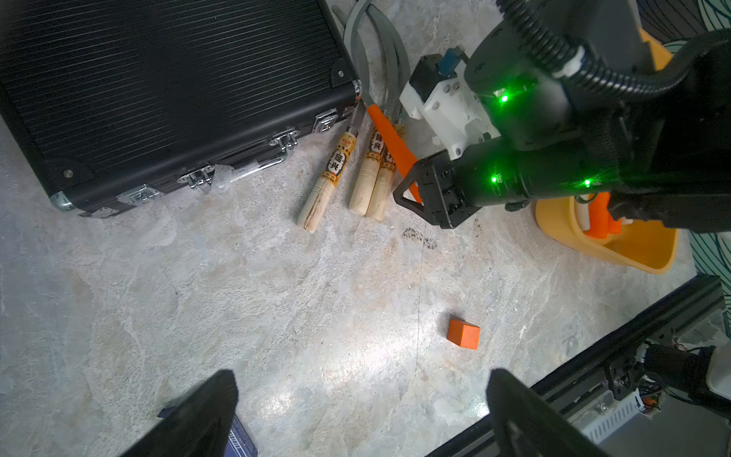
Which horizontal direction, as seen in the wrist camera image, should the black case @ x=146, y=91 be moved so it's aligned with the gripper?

right

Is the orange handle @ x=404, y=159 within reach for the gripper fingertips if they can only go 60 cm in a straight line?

yep

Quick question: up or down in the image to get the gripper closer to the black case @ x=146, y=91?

up

